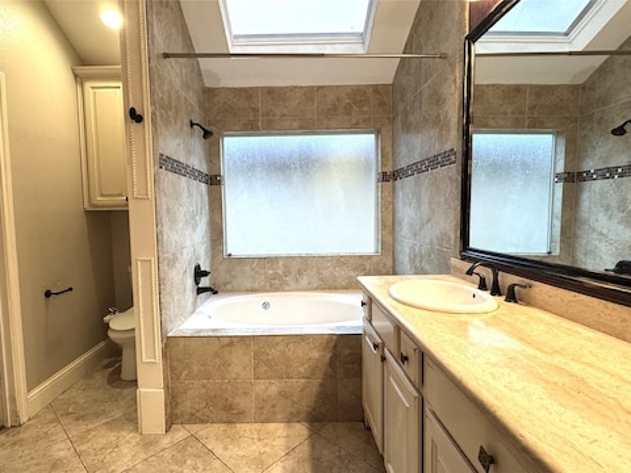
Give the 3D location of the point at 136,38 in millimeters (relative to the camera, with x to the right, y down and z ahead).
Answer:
(-1004, -1098, 1718)

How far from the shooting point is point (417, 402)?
3.66 ft

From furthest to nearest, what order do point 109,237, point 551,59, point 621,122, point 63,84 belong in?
point 109,237, point 63,84, point 551,59, point 621,122

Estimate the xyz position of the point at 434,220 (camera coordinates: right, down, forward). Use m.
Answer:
(0.77, -0.11, 2.21)

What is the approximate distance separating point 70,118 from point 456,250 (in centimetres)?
303

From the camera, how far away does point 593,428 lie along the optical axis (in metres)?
0.61

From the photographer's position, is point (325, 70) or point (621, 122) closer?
point (621, 122)

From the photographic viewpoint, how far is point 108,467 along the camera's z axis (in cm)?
162

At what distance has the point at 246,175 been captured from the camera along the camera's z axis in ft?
10.1

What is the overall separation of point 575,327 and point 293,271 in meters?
2.24

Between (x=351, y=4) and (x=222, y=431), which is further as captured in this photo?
(x=351, y=4)

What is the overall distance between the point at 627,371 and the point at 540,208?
2.46 ft

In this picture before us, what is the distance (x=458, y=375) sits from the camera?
0.80 meters

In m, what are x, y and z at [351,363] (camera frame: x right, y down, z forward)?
(0.21, 0.80, 2.06)

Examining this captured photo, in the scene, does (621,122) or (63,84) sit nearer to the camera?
(621,122)

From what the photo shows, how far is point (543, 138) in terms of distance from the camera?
137 cm

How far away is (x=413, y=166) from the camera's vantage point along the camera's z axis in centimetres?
256

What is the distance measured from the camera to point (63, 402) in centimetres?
216

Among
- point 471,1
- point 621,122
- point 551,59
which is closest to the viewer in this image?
point 621,122

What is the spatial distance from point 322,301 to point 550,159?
6.51 ft

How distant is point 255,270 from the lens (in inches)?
121

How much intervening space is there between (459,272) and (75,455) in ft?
7.77

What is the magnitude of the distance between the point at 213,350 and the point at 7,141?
182cm
